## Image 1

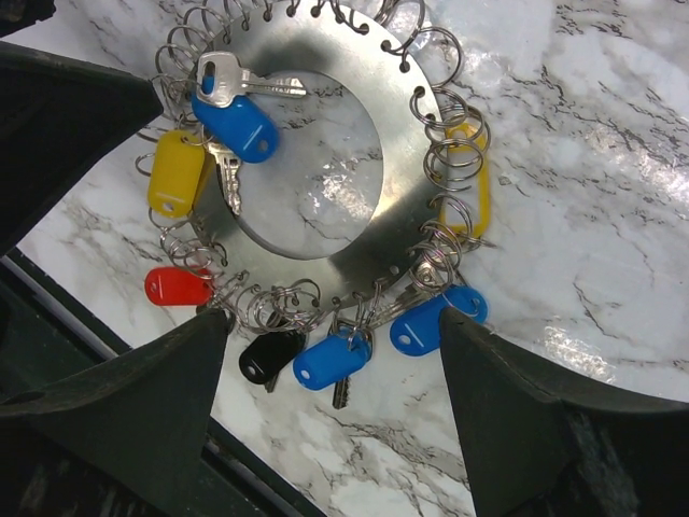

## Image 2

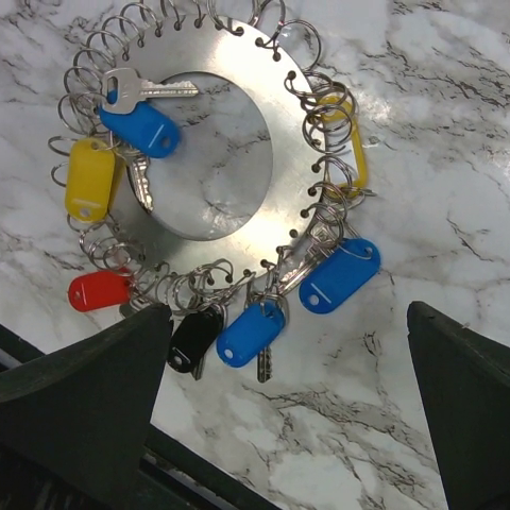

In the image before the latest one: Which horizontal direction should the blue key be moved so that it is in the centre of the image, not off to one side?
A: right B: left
A
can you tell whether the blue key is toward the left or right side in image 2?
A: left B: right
A
